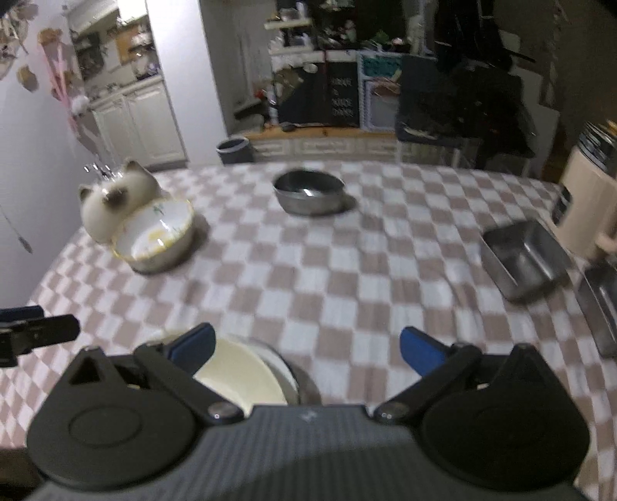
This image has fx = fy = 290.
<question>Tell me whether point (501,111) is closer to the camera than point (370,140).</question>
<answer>Yes.</answer>
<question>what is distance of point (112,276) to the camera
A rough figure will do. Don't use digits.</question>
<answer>Thirty-nine centimetres.</answer>
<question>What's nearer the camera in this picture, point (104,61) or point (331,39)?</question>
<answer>Point (331,39).</answer>
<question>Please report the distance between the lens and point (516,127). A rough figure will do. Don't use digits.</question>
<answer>One hundred thirty-four centimetres.</answer>
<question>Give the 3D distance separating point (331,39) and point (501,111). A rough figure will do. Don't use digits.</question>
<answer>One hundred twenty-three centimetres.</answer>
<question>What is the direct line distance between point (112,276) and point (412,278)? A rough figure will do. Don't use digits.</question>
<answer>Forty-six centimetres.</answer>
